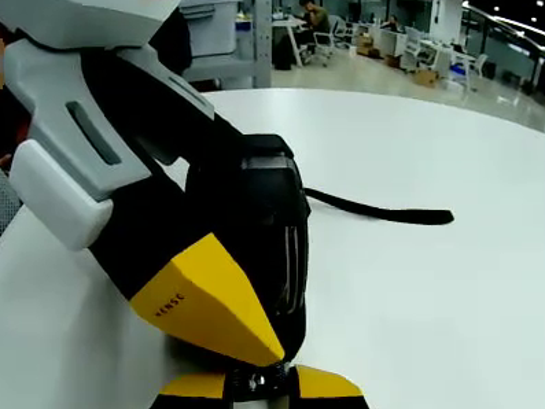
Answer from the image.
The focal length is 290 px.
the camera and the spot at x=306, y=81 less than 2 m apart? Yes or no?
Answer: no
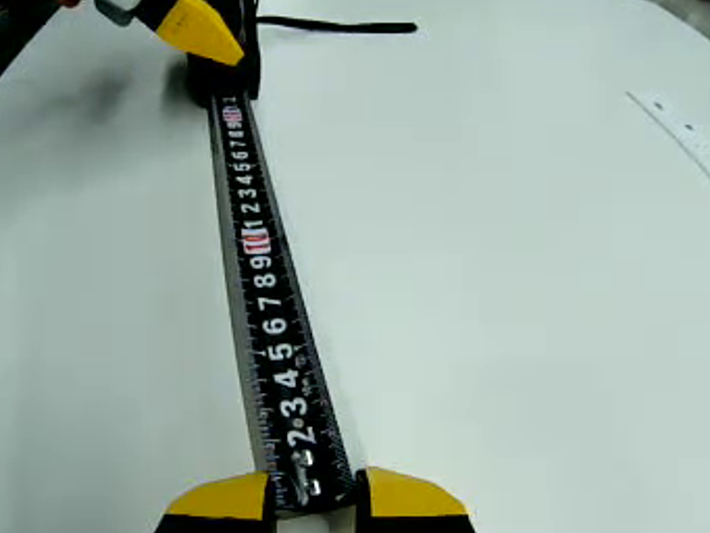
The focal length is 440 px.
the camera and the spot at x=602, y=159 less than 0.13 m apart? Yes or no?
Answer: no
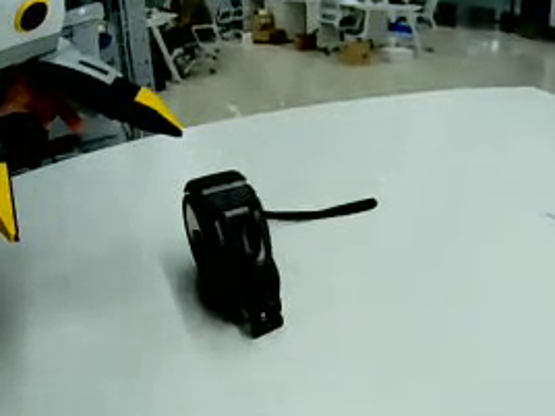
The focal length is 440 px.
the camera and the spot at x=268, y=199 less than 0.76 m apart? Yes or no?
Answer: yes
